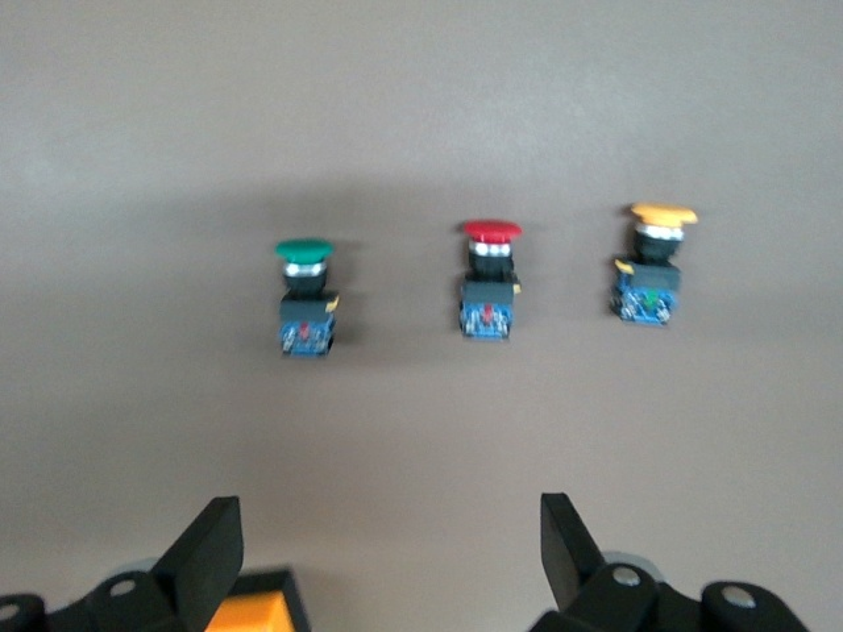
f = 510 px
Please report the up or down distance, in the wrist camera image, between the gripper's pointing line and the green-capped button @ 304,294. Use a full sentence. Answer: The TCP, moving up or down in the tool frame to center on the green-capped button @ 304,294, needs to go 0.054m up.
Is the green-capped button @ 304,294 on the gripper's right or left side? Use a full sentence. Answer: For alignment with the green-capped button @ 304,294, the direction of travel is left.
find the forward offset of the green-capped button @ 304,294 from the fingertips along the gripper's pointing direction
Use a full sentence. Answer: Projected onto the approach axis, the distance from the fingertips to the green-capped button @ 304,294 comes to 0.194m.
